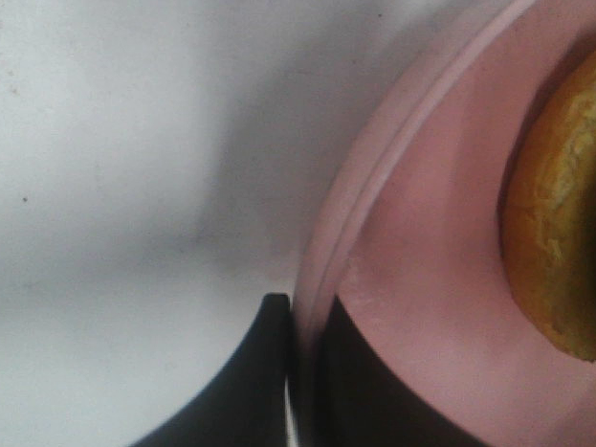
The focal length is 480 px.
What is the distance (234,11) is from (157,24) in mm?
19

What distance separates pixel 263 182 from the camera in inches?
5.25

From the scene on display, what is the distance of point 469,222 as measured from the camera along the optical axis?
136 mm

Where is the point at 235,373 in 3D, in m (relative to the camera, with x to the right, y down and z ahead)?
(-0.010, 0.025, 0.081)

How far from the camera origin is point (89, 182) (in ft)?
0.387

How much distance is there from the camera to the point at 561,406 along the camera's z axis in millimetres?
170

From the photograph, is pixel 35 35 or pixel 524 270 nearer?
pixel 35 35

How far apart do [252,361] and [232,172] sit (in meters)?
0.059

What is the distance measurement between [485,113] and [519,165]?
0.020 m

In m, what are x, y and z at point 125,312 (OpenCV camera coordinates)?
(-0.047, 0.024, 0.133)

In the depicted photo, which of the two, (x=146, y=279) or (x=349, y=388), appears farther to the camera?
(x=146, y=279)

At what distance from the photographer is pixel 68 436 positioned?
0.460 feet

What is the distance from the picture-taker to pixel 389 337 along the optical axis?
13.5 cm

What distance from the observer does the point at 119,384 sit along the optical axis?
140 mm

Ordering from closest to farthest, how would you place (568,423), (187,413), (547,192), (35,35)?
(187,413) → (35,35) → (547,192) → (568,423)

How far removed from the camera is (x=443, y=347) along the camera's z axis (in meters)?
0.144

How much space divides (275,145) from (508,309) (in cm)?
8.8

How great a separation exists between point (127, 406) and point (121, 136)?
79 millimetres

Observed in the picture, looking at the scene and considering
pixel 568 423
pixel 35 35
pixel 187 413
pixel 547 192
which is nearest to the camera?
pixel 187 413

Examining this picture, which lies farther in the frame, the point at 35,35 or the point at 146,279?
the point at 146,279

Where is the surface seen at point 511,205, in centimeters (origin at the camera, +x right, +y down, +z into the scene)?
(6.0, -0.5, 13.6)

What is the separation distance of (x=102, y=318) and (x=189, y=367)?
0.100 ft

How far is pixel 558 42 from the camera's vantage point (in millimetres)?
123
